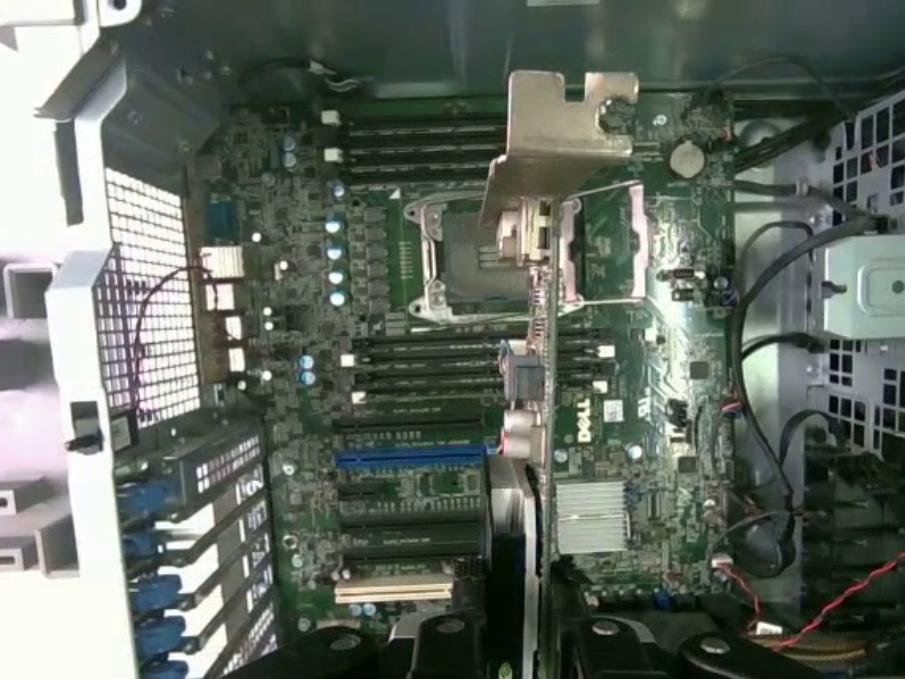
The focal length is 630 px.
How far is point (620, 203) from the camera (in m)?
0.364
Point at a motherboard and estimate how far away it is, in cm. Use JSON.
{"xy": [389, 373], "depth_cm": 37.1}
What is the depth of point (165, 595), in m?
0.263
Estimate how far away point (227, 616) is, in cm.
31.1
